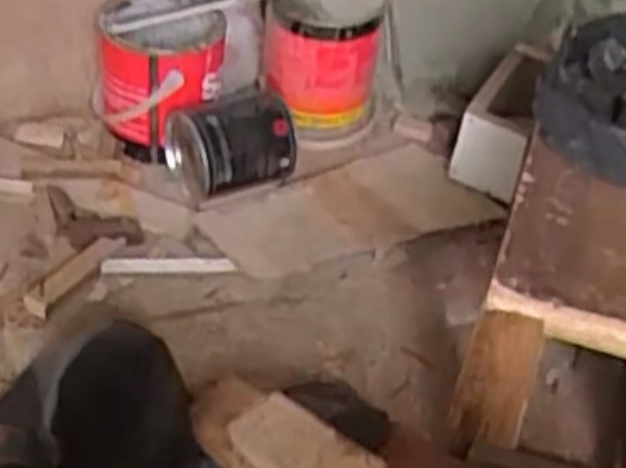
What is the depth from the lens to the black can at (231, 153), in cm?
125.0
